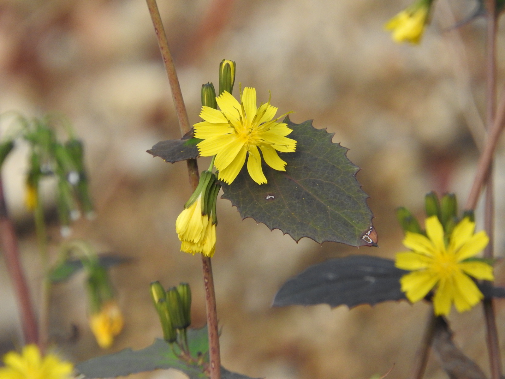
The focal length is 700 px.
### Estimate the true distance between the green flower bud at pixel <185, 302> and the dark green leaf at pixel <309, 193>.
(A) 11 centimetres (B) 2 centimetres (C) 6 centimetres (D) 3 centimetres
D

### Does the gap between the lens and the green flower bud at pixel <185, 302> exceed 22 centimetres?
(A) Yes (B) No
B

### What's the camera's distance to the dark green leaf at pixel <309, 193>?
(A) 14 centimetres (B) 10 centimetres (C) 7 centimetres
B

### At what distance from the camera does the unopened flower bud at pixel <166, 322> appear?
(A) 6 centimetres (B) 11 centimetres
B

